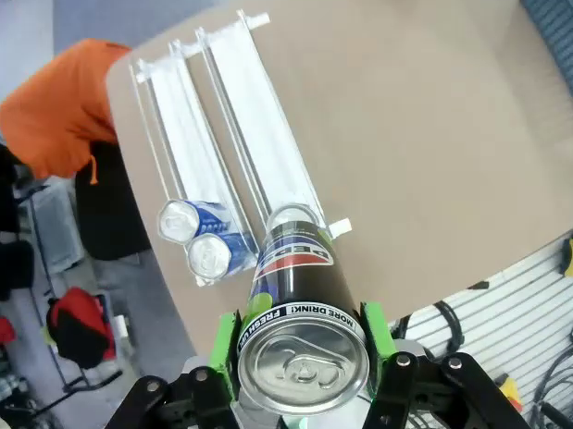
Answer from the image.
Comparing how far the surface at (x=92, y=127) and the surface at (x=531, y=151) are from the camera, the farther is the surface at (x=92, y=127).
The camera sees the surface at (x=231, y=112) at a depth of 19.7 inches.
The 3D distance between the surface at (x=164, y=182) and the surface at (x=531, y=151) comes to 24.0 inches.
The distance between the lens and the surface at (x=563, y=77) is 17.1 inches.
